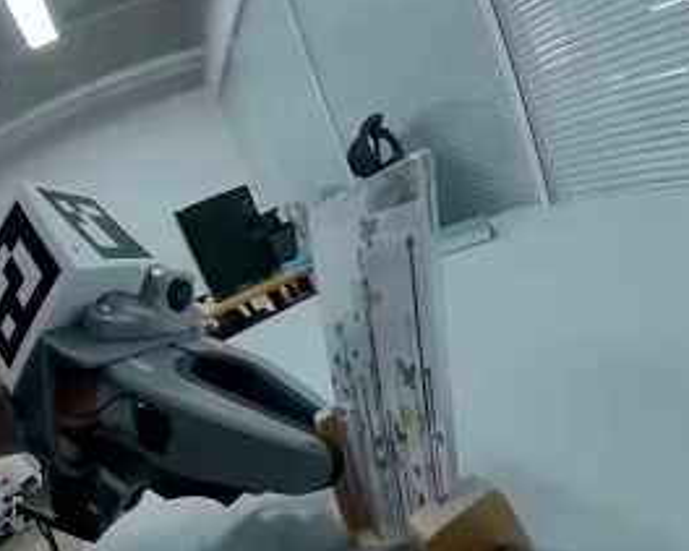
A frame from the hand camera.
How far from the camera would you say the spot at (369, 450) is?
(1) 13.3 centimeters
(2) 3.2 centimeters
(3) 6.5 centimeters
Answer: (1) 13.3 centimeters
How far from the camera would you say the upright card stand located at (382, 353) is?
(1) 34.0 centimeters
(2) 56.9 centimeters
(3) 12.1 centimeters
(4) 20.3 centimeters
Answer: (3) 12.1 centimeters
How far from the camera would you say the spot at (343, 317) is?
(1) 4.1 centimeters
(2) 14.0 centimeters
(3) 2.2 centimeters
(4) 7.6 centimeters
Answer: (2) 14.0 centimeters
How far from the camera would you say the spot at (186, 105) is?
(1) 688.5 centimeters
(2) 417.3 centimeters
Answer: (2) 417.3 centimeters
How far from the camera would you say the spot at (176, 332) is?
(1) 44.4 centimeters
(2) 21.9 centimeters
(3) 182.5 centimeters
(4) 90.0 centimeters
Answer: (2) 21.9 centimeters
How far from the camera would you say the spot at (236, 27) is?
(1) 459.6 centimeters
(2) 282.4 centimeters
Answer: (2) 282.4 centimeters
